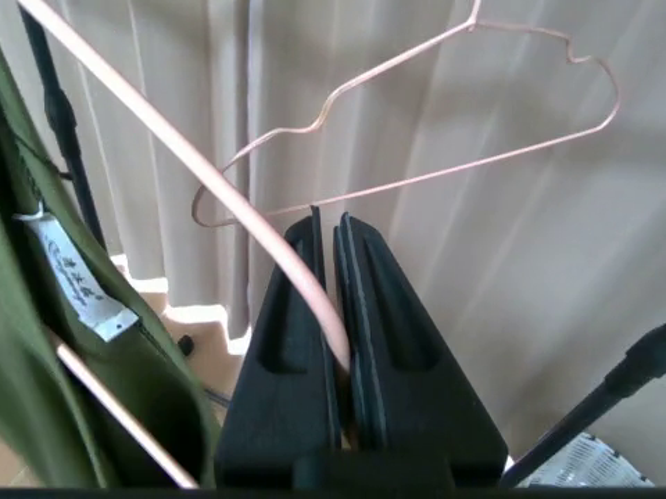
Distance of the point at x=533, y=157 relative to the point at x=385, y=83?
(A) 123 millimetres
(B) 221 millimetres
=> (B)
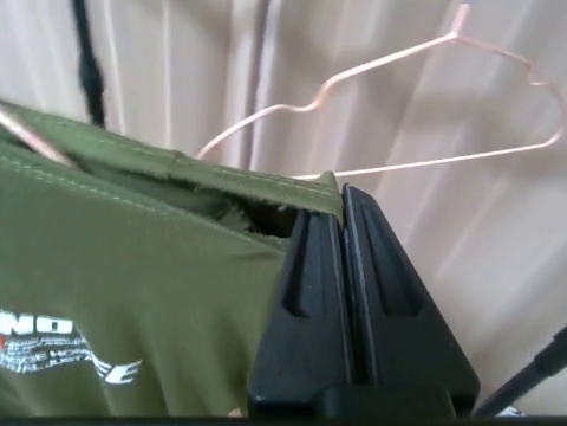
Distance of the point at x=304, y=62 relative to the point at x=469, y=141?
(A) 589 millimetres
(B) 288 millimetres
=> (B)
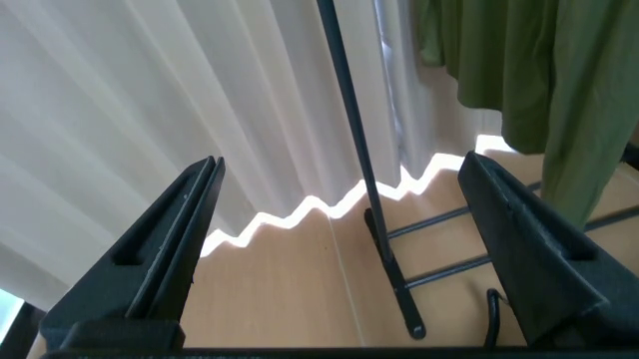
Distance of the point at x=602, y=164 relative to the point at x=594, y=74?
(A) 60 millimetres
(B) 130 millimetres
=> (B)
